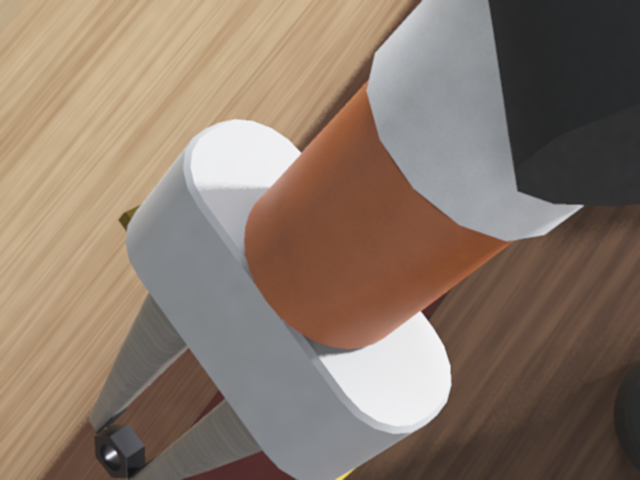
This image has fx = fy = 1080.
A string stretched from the surface at (330, 98) to the nut at (119, 451) would measure 0.68 m.
A string stretched from the surface at (608, 322) to the surface at (423, 60) would measure 0.63 m.
A string stretched from the surface at (353, 142) to the surface at (317, 477) would measure 0.12 m.
A string stretched from the surface at (158, 202) to the surface at (110, 181) would measure 0.33 m.
